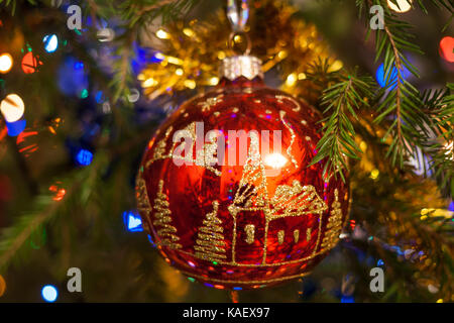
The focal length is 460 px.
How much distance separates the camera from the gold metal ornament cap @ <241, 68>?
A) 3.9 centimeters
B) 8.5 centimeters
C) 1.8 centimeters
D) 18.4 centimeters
D) 18.4 centimeters
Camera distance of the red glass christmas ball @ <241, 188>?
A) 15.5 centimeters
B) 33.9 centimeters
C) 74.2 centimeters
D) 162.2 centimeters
A) 15.5 centimeters
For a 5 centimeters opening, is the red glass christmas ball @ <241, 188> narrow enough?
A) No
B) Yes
A) No
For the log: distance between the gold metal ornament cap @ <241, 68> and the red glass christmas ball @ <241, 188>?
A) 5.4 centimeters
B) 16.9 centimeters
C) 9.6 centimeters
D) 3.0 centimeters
A) 5.4 centimeters
